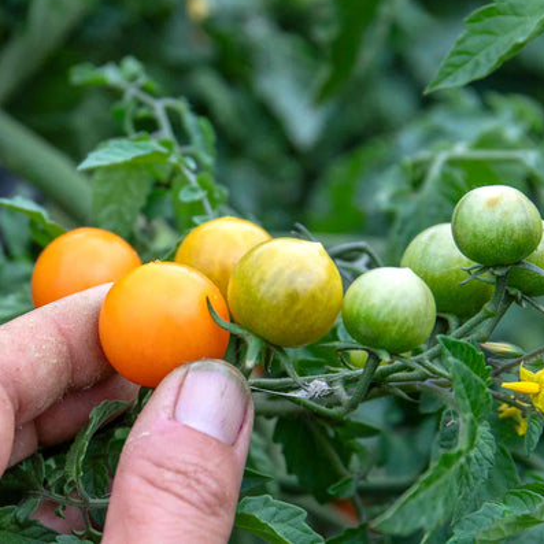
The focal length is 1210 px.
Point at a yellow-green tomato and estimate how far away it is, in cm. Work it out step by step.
Location: (287, 292)
Edge pixels: (229, 284), (341, 299)
Size in pixels = sqrt((341 - 229)^2 + (299 - 284)^2) = 113 px
Actual size ≈ 2.5 cm
Depth = focal length * actual size / size in pixels = 1210 * 2.5 / 113 = 26.8 cm
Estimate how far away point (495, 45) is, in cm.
31.6
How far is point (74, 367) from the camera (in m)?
0.302
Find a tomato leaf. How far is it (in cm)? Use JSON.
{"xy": [513, 19], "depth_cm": 31.6}
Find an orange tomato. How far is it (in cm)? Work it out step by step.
Location: (161, 321)
Edge pixels: (103, 350), (219, 292)
Size in pixels = sqrt((219 - 103)^2 + (350 - 292)^2) = 130 px
Actual size ≈ 2.9 cm
Depth = focal length * actual size / size in pixels = 1210 * 2.9 / 130 = 27.0 cm
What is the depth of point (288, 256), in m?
0.266
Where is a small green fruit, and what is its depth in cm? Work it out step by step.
Location: (389, 310)
Edge pixels: (343, 302), (435, 317)
Size in pixels = sqrt((435 - 343)^2 + (317 - 302)^2) = 93 px
Actual size ≈ 2.0 cm
Depth = focal length * actual size / size in pixels = 1210 * 2.0 / 93 = 26.0 cm
